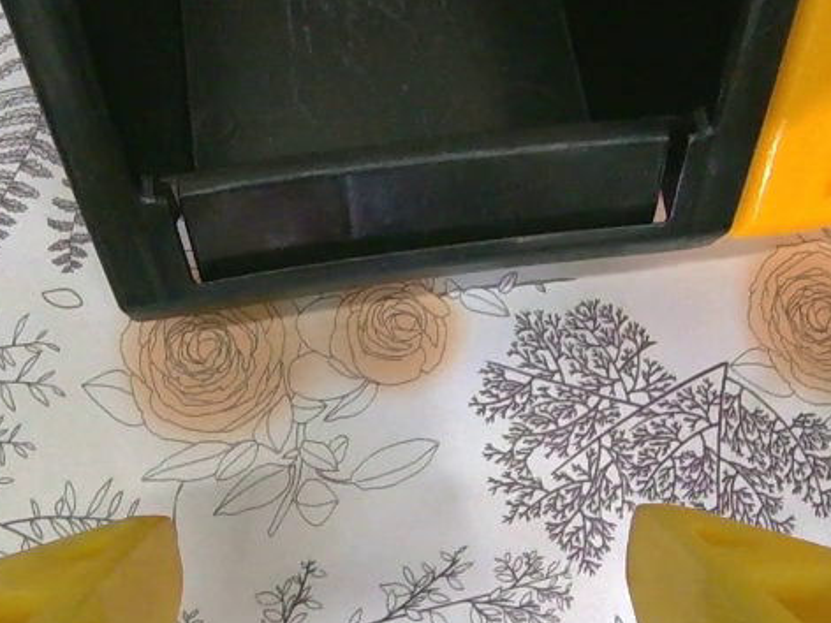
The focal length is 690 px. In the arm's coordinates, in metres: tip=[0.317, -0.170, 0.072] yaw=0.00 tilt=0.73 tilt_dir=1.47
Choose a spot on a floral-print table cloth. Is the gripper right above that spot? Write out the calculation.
Floral-print table cloth: pixel (400, 398)
Going straight down, the gripper lands at: (378, 523)
Error right in the picture ≈ 0.005 m
Error up in the picture ≈ 0.027 m
Picture right, in the arm's axes = (cos(yaw), sin(yaw)) = (cos(0.00), sin(0.00)) = (1.000, 0.000)
Picture up, in the arm's axes = (-sin(yaw), cos(yaw)) = (0.000, 1.000)
Move = error right × picture right + error up × picture up = 0.005 × (1.000, 0.000) + 0.027 × (0.000, 1.000) = (0.005, 0.027) m
Goal = tip + move = (0.317, -0.170) + (0.005, 0.027) = (0.322, -0.143) m
Length of the move = √(0.005² + 0.027²) = 0.027 m
Lined up (within 0.02 m)? 0.027 ≥ 0.02, so no
